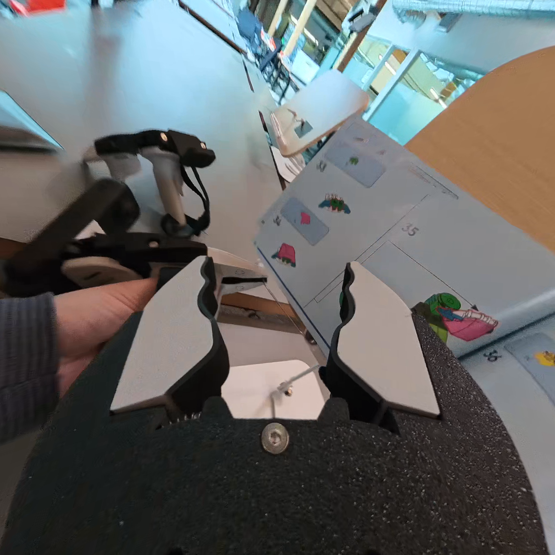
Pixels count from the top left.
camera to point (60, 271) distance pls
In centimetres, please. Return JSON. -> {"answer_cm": 16.5}
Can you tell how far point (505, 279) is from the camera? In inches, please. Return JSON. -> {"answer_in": 4.9}
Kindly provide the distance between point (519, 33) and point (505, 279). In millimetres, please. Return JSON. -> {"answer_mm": 5687}
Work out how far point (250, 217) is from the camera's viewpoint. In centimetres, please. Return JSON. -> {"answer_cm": 45.9}
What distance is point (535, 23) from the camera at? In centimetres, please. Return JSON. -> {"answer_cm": 310.3}
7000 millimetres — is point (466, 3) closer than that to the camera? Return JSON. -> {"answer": true}
